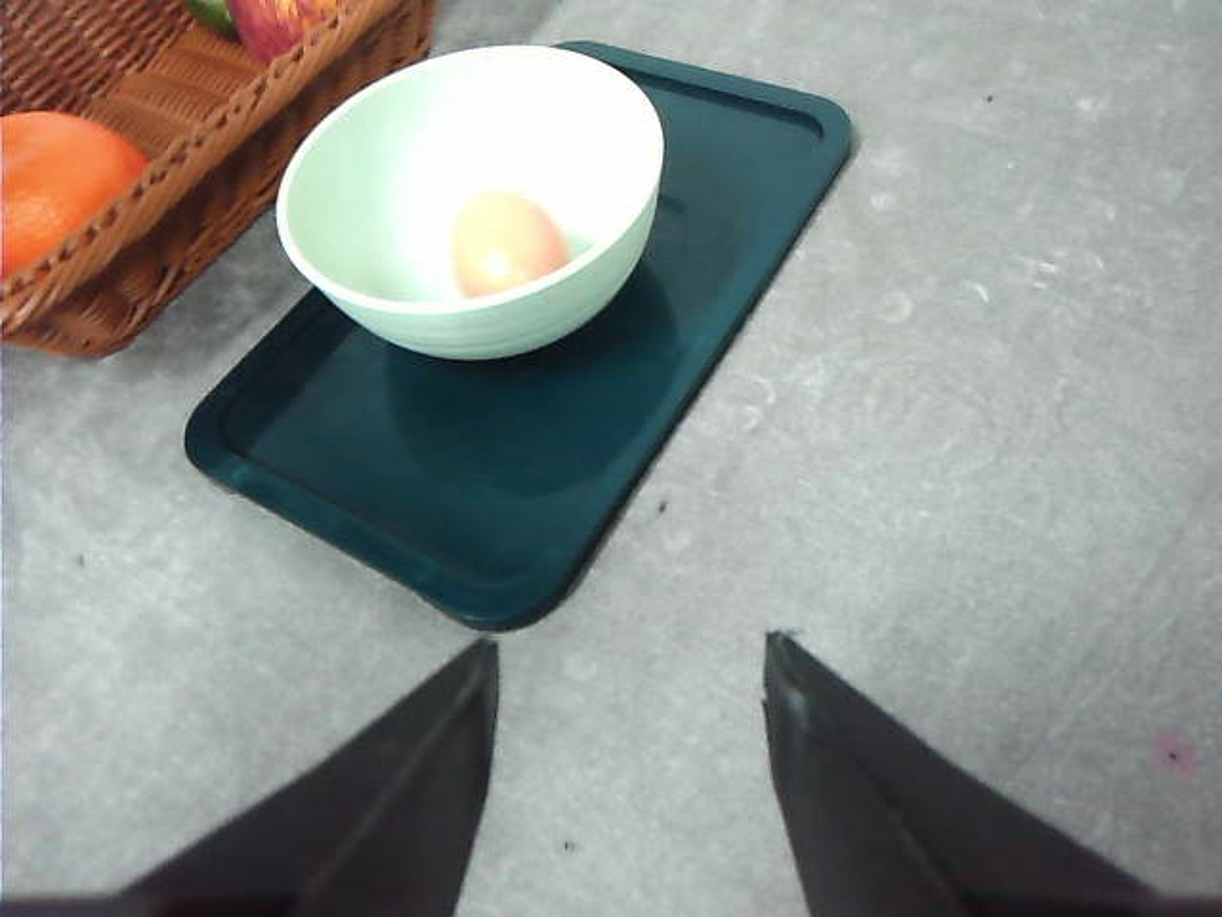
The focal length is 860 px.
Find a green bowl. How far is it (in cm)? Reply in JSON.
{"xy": [548, 125], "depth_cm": 33.8}
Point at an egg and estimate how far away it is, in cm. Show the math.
Location: (506, 243)
Edges: (454, 254), (552, 221)
Span in pixels = sqrt((552 - 454)^2 + (254 - 221)^2) = 103 px
Actual span ≈ 3.9 cm
Depth = focal length * actual span / span in pixels = 860 * 3.9 / 103 = 32.6 cm
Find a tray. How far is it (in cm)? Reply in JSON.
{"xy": [472, 478], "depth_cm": 29.8}
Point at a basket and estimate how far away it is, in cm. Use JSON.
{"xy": [218, 119], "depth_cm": 32.8}
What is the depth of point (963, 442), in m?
0.287
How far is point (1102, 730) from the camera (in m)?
0.235
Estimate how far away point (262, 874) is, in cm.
7.0
